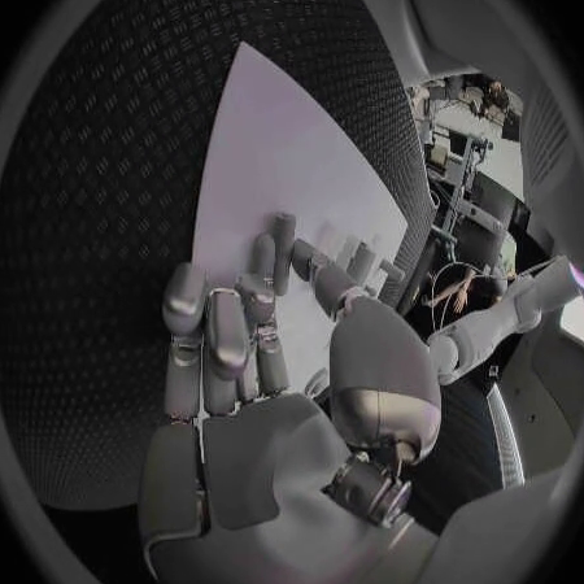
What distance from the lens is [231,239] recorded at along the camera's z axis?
0.106m

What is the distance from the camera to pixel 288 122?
9.3cm

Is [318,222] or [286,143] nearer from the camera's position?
[286,143]

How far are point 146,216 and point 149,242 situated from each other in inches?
0.48

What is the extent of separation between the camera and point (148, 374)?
0.106 meters

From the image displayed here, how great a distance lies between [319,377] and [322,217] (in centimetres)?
25.7

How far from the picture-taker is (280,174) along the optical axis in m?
0.107

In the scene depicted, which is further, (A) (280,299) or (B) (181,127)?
(A) (280,299)

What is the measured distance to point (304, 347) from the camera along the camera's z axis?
0.238 metres

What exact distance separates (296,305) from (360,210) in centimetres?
11.3

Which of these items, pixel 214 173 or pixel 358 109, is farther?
pixel 358 109

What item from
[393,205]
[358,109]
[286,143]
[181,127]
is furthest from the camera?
[393,205]

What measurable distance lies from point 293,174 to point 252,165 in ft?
0.108

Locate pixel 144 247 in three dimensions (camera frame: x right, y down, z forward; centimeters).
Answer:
(-8.3, -2.0, 7.6)

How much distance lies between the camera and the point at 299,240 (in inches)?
5.31

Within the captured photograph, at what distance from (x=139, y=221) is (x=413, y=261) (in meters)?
0.688

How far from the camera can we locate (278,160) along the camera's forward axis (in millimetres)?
101

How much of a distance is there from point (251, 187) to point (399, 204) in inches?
10.83

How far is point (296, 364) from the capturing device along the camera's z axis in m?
0.246

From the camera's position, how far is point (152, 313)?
0.093 m

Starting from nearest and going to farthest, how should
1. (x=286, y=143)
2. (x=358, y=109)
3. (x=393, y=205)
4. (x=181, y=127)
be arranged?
1. (x=181, y=127)
2. (x=286, y=143)
3. (x=358, y=109)
4. (x=393, y=205)

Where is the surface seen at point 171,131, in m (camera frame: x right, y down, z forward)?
(-0.060, -0.065, 0.061)

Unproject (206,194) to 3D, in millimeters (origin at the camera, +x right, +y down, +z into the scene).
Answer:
(-47, -43, 84)
